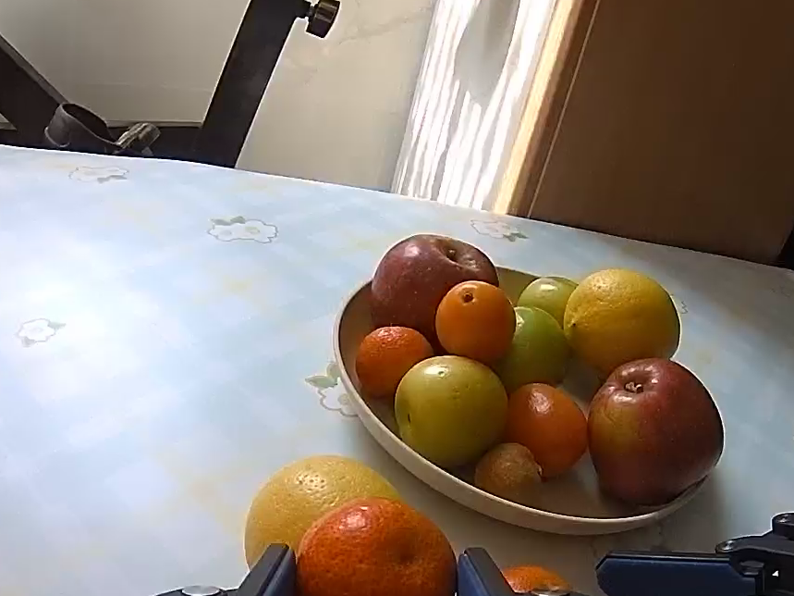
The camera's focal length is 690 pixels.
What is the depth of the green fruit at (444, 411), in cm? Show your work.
Physical size ≈ 4.6 cm
Opposite edges: (395, 411), (506, 411)
Size in pixels = 506 - 395 = 111 px
Distance from the camera = focal length * physical size / size in pixels = 690 * 4.6 / 111 = 28.6 cm
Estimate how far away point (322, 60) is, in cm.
105.6
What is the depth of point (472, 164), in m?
0.778
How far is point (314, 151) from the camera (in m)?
1.163
